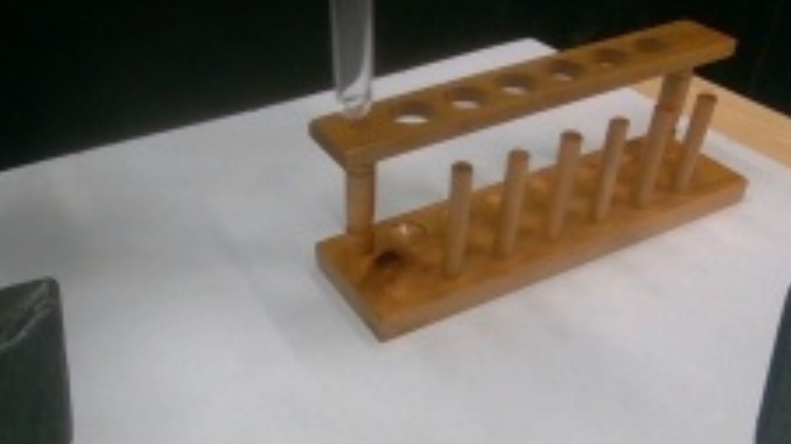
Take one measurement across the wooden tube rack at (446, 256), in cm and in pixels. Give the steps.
True span ≈ 19.4 cm
Opposite edges: (346, 230), (703, 130)
Span in the image = √((703 − 346)² + (230 − 130)²) = 371 px
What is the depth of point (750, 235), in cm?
40.8
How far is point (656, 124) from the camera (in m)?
0.380
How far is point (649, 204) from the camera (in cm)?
40.6
